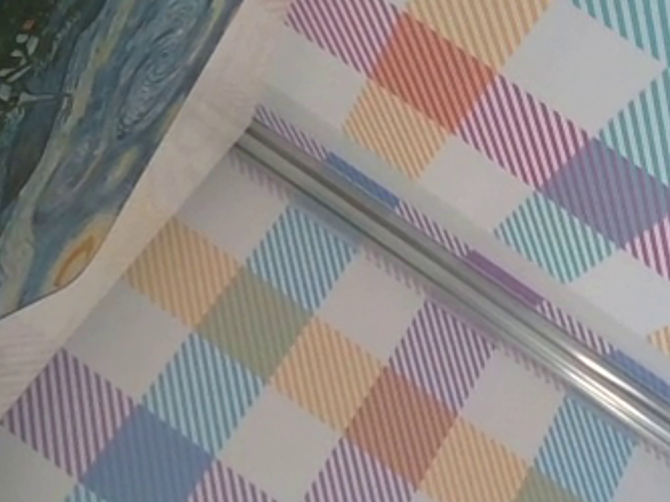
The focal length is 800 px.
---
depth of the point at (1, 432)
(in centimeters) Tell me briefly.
66.6 cm from the camera.

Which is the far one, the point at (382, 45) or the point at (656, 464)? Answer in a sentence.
The point at (656, 464) is the more distant one.

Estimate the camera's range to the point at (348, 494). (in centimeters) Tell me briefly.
Estimated at 73.9 cm.

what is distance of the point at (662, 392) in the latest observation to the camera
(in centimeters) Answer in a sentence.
It's about 83.5 cm away.

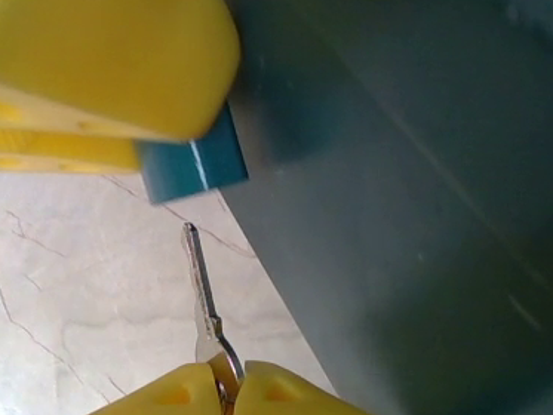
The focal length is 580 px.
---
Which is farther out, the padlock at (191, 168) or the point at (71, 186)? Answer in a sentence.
The point at (71, 186) is further away.

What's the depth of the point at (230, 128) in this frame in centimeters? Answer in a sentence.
It's roughly 8.1 cm from the lens.

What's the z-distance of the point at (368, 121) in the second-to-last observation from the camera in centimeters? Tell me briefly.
Roughly 74.9 cm.

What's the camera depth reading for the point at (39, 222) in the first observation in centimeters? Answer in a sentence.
Its depth is about 19.8 cm.

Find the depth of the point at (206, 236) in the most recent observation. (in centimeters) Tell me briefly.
Roughly 16.5 cm.

